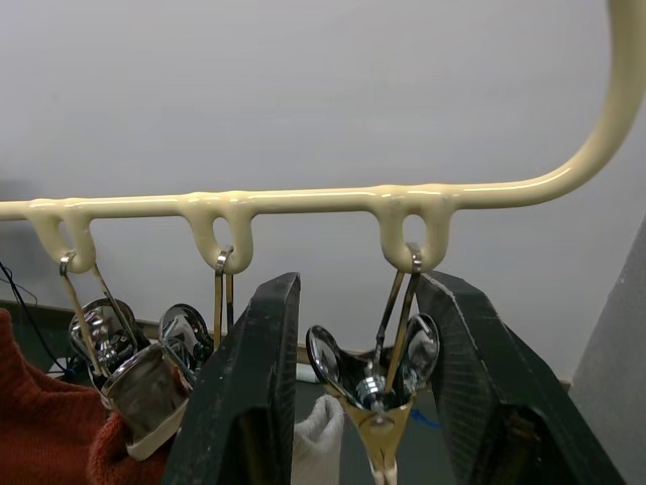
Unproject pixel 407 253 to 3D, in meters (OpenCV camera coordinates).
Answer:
(0.021, 0.003, 0.097)

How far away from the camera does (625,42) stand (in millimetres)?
71

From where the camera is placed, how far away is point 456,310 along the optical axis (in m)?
0.076

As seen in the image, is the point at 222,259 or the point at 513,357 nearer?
the point at 513,357

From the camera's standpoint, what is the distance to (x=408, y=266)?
9.8 cm

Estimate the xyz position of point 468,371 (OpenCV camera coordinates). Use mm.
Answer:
(26, 23, 69)

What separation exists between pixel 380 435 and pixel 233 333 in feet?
0.179

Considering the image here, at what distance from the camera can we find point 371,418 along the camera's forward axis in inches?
3.91

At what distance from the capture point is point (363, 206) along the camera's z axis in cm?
9.5

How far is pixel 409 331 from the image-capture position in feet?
0.316

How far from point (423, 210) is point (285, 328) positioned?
0.142 feet

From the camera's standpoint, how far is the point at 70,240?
0.119 metres

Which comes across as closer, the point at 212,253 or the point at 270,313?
the point at 270,313

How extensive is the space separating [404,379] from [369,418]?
0.014 m

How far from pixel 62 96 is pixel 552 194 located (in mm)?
950

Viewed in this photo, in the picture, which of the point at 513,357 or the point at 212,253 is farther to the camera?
the point at 212,253

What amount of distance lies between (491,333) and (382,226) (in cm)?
3.6

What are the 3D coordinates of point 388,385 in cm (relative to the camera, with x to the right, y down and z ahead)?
(1.7, 3.7, 10.0)

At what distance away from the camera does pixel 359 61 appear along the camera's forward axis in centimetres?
65.2

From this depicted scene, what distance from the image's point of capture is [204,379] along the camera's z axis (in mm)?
66

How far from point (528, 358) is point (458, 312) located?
0.046 feet
